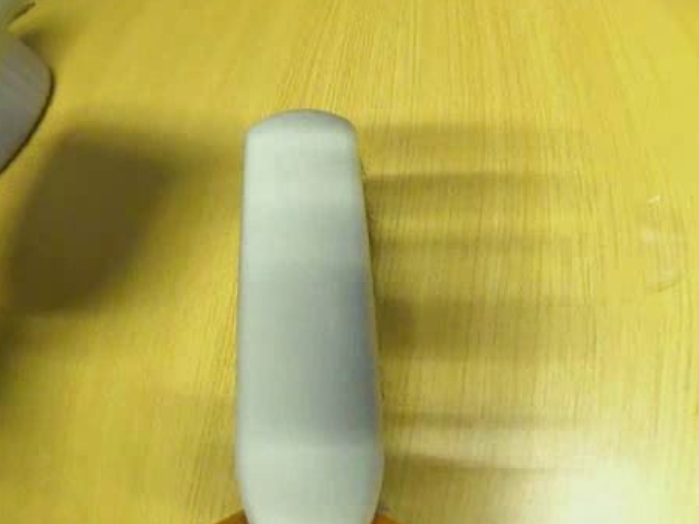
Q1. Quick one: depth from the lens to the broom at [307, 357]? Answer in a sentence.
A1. The broom at [307, 357] sits 11.2 cm from the camera.

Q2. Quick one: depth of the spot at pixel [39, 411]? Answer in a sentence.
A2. The spot at pixel [39, 411] sits 26.5 cm from the camera.

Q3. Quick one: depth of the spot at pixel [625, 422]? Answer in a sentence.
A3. The spot at pixel [625, 422] sits 19.6 cm from the camera.

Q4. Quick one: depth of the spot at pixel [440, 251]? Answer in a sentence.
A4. The spot at pixel [440, 251] sits 24.5 cm from the camera.

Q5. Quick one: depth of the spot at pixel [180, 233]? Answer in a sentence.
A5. The spot at pixel [180, 233] sits 28.4 cm from the camera.

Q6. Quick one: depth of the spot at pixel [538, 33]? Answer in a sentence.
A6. The spot at pixel [538, 33] sits 28.0 cm from the camera.

